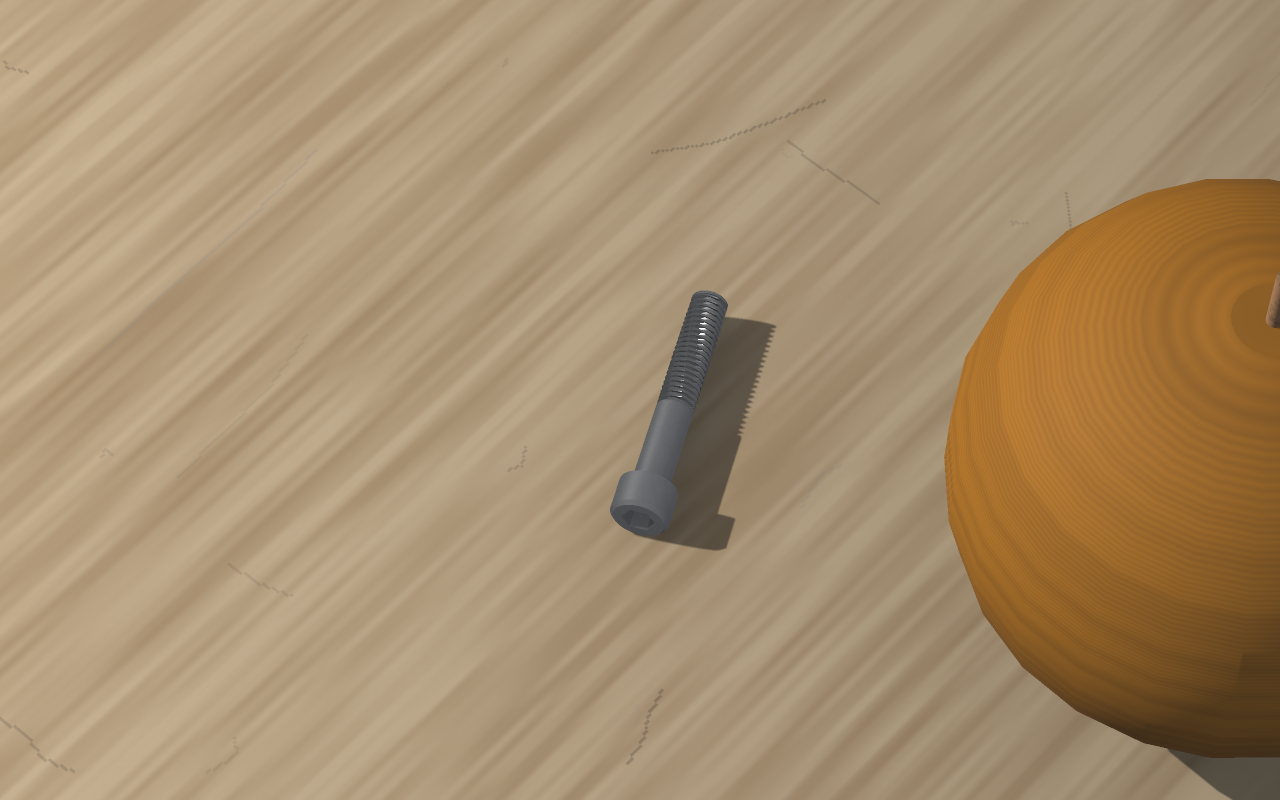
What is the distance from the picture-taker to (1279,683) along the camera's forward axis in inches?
25.78

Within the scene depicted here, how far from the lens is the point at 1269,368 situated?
0.648 metres

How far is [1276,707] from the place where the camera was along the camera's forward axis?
65.9 cm

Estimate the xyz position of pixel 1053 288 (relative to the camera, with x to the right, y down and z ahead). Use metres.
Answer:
(0.058, -0.016, 0.668)

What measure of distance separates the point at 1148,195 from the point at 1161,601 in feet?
0.209

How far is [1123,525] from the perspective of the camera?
64.9 cm

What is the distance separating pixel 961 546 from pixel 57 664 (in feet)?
0.446

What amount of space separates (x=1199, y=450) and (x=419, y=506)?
13.4 centimetres

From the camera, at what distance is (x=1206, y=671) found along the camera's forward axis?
654 millimetres

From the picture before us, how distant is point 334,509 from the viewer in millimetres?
721

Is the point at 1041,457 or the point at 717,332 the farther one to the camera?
the point at 717,332

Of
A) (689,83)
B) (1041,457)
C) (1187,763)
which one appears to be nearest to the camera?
(1041,457)

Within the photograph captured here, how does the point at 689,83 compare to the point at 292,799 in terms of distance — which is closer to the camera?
the point at 292,799

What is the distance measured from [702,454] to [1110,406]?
9.5cm

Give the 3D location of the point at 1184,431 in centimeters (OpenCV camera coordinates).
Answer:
(7.4, 0.4, 64.6)

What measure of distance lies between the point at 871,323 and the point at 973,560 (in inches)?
3.02

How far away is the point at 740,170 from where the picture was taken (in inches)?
29.82

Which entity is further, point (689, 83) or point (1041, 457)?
point (689, 83)

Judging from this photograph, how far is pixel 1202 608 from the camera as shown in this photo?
25.53 inches

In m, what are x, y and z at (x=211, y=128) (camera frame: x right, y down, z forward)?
(-0.068, -0.043, 0.759)

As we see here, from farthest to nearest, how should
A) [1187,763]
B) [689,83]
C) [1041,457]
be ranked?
[689,83] → [1187,763] → [1041,457]

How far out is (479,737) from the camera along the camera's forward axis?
701 mm

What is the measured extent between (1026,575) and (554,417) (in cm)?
9.9
